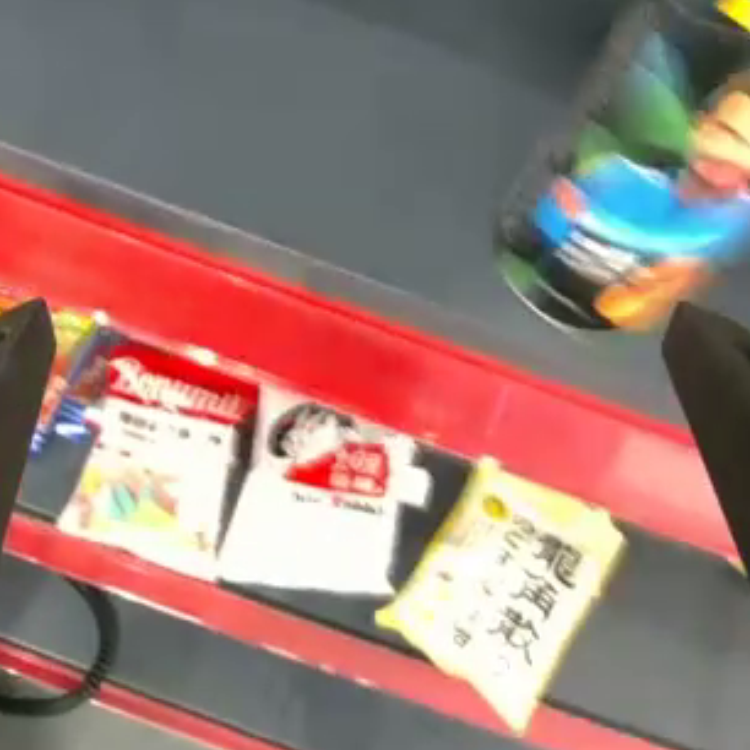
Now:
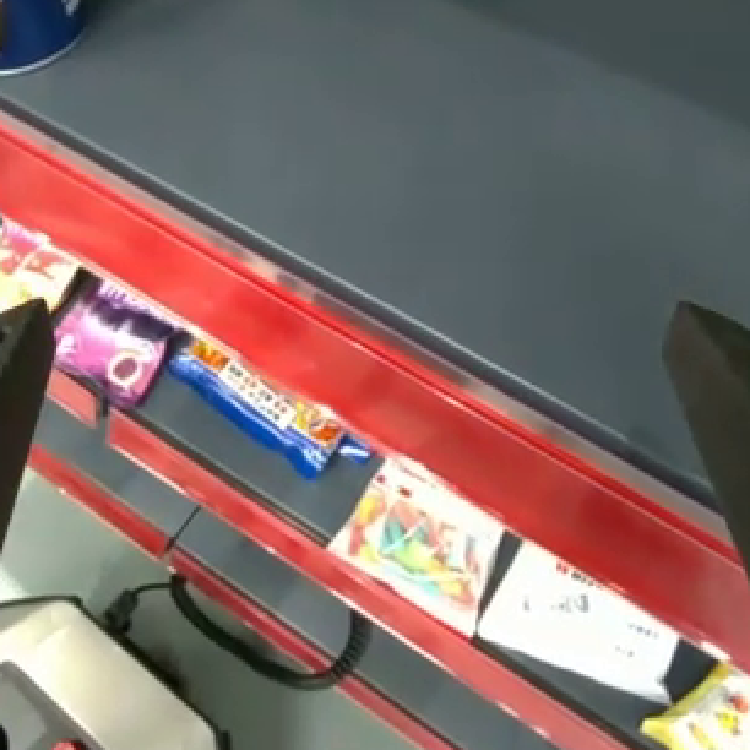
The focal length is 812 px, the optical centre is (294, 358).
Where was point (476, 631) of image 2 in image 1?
[218, 573]
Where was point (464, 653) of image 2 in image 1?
[214, 599]
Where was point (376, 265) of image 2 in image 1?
[44, 129]
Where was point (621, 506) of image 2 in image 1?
[297, 305]
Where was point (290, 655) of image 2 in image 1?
[38, 683]
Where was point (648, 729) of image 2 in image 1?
[381, 620]
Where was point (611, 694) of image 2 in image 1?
[345, 599]
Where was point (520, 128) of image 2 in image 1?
[167, 14]
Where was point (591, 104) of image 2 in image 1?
out of view
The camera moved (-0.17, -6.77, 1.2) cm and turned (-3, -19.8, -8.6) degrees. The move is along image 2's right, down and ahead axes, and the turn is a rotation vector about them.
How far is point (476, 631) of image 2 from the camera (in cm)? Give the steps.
In image 1: (218, 573)
Lens distortion: small
Corrected for the turn = (218, 573) rotated by (3, 19.8, 8.6) degrees = (472, 539)
Parallax in y = 539 − 631 = -92 px
Pixels from centre = 539 − 358 = 181 px
Depth = (focal length × move down − pixels from centre × move ahead) / parallax = (812 × (-6.77) − 181 × 1.2) / (-92) = (-5497.24 − 217.2) / (-92) = -5714.44 / (-92) = 62.1 cm
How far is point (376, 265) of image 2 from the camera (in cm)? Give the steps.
In image 1: (44, 129)
Lens distortion: small
Corrected for the turn = (44, 129) rotated by (3, 19.8, 8.6) degrees = (369, 78)
Parallax in y = 78 − 265 = -187 px
Pixels from centre = 78 − 358 = -280 px
Depth = (focal length × move down − pixels from centre × move ahead) / parallax = (812 × (-6.77) − (-280) × 1.2) / (-187) = (-5497.24 − (-336)) / (-187) = -5161.24 / (-187) = 27.6 cm
